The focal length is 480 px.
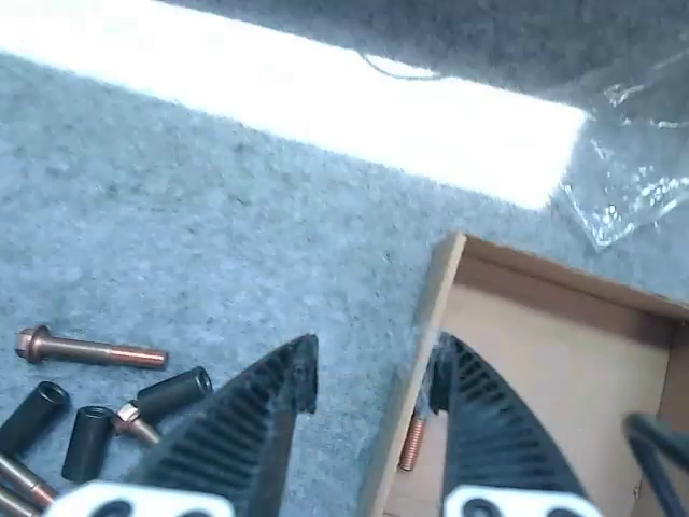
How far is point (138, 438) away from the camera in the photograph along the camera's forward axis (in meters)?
0.261

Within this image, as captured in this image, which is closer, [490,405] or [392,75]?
[490,405]

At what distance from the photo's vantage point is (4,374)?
0.264 metres

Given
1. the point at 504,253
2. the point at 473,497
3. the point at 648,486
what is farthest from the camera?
the point at 648,486

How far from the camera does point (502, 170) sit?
28.3cm

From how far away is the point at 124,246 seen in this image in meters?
0.272

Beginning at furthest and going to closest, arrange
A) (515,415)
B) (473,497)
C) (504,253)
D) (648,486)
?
1. (648,486)
2. (504,253)
3. (515,415)
4. (473,497)

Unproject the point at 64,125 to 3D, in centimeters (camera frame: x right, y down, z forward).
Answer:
(-16.6, -7.6, 27.6)

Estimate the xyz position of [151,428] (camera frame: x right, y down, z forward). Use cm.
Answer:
(-10.8, 8.9, 25.7)

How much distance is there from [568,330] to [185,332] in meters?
0.214

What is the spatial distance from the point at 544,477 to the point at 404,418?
0.468ft

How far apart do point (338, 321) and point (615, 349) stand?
0.157m

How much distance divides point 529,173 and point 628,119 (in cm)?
6.8

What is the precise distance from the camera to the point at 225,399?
0.101 m

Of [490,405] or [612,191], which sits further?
[612,191]

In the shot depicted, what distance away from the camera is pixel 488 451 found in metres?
0.088

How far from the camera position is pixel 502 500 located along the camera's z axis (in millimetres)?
73

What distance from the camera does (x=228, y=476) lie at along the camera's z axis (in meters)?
0.082

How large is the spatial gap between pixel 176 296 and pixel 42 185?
9.8 cm

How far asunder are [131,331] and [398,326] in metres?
0.147

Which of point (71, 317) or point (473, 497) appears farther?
point (71, 317)

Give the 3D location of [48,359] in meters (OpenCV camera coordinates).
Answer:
(-0.168, 0.054, 0.266)

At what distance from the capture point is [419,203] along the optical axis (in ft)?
0.918
